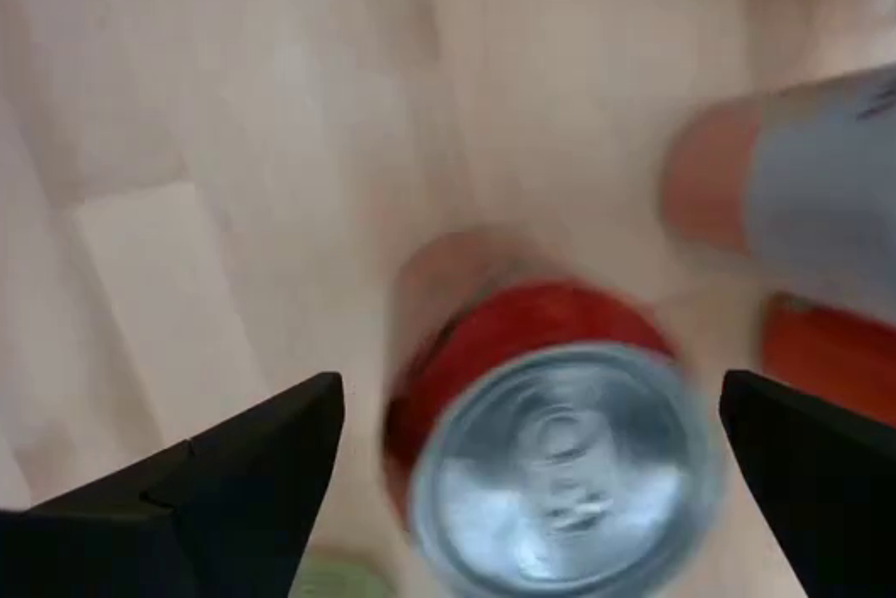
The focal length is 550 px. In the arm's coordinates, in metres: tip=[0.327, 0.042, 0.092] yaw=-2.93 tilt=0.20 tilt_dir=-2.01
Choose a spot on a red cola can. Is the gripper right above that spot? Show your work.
Red cola can: pixel (553, 459)
Going straight down, the gripper lands at: (539, 389)
Error right in the picture ≈ -0.003 m
Error up in the picture ≈ -0.001 m
Picture right, in the arm's axes = (cos(yaw), sin(yaw)) = (cos(-2.93), sin(-2.93)) = (-0.978, -0.210)
Picture up, in the arm's axes = (-sin(yaw), cos(yaw)) = (0.210, -0.978)
Move = error right × picture right + error up × picture up = -0.003 × (-0.978, -0.210) + (-0.001) × (0.210, -0.978) = (0.003, 0.002) m
New position = tip + move = (0.327, 0.042) + (0.003, 0.002) = (0.330, 0.044) m
Distance to move = √(0.003² + 0.002²) = 0.004 m
Lined up (within 0.02 m)? 0.004 < 0.02, so yes
